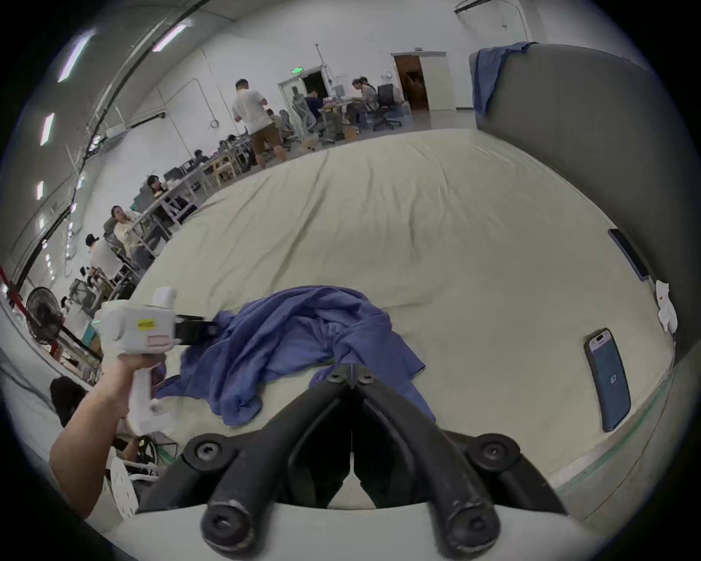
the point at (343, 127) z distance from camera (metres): 3.38
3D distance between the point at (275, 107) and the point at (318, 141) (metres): 3.34
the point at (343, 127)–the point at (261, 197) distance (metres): 3.72
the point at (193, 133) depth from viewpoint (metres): 5.00
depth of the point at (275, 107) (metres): 4.85
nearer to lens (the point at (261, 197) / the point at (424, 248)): point at (424, 248)
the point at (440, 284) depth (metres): 0.31
